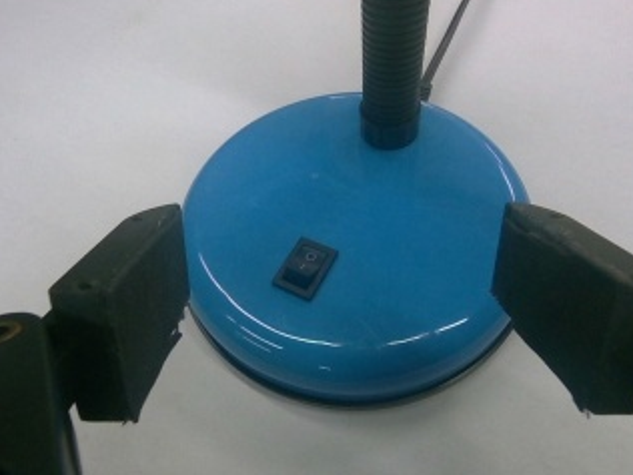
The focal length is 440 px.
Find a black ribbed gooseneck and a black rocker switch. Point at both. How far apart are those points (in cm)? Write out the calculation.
Black ribbed gooseneck: at (385, 85), depth ≈ 15.9 cm
Black rocker switch: at (299, 277), depth ≈ 14.8 cm
Gap across the image ≈ 7.6 cm
Depth gap = 15.9 − 14.8 = 1.1 cm
Total distance = √(gap across the image² + depth gap²) = √(7.6² + 1.1²) = 7.7 cm
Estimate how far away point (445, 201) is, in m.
0.162
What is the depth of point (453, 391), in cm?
14.7
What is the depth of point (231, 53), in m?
0.272
